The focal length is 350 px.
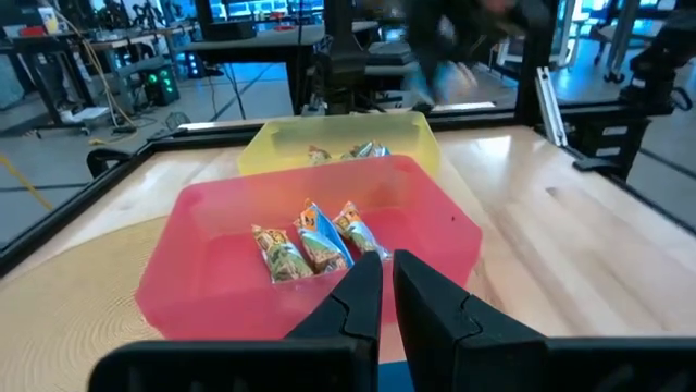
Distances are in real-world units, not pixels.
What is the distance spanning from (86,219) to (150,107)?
4189 millimetres

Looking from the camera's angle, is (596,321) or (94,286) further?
(94,286)

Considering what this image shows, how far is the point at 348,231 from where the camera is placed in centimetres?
35.2

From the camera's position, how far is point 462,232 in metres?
0.294

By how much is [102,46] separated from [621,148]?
4.271 m

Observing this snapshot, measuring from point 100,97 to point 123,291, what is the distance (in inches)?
169.07

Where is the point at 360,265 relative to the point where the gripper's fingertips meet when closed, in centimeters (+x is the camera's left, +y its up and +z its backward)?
(0.8, 0.2, 1.6)

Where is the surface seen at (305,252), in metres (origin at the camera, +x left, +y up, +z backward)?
(0.046, -0.052, -0.355)

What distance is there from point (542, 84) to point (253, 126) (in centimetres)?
54.1

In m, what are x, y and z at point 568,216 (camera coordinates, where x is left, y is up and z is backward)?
(-0.249, -0.018, -0.401)

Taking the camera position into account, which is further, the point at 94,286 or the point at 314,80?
the point at 314,80

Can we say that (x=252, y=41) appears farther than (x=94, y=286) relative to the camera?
Yes

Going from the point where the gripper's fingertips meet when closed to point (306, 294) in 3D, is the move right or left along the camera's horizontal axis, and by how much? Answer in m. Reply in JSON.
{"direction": "left", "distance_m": 0.042}

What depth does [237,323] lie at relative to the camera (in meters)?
0.254

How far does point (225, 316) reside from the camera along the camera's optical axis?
0.247 metres

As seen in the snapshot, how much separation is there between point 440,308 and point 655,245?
39.7 centimetres

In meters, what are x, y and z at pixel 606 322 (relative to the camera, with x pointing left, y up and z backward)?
(-0.199, -0.095, -0.271)

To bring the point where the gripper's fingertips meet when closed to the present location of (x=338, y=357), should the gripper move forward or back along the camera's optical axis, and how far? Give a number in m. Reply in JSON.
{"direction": "back", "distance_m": 0.074}

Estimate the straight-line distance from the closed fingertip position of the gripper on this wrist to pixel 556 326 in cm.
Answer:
23.6

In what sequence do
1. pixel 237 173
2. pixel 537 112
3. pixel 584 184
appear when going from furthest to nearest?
pixel 537 112
pixel 237 173
pixel 584 184

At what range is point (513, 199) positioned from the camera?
0.441 m

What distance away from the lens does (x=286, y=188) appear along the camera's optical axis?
15.86 inches

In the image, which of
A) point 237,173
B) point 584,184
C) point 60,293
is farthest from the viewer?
point 237,173

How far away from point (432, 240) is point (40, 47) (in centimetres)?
443.4

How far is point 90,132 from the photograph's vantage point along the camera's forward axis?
3573 millimetres

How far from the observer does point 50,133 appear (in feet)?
12.472

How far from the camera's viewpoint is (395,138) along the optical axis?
0.571 metres
